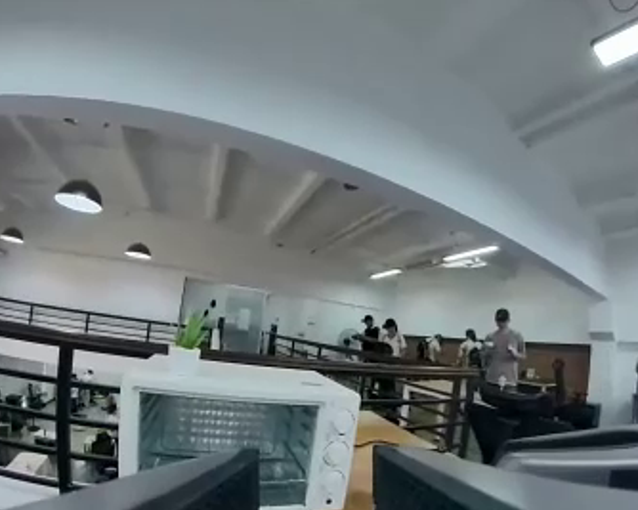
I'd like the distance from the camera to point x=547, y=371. Depth: 3.92 m.
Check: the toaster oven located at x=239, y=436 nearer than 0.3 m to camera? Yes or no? no
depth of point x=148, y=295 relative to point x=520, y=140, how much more About 2.45 m further away.
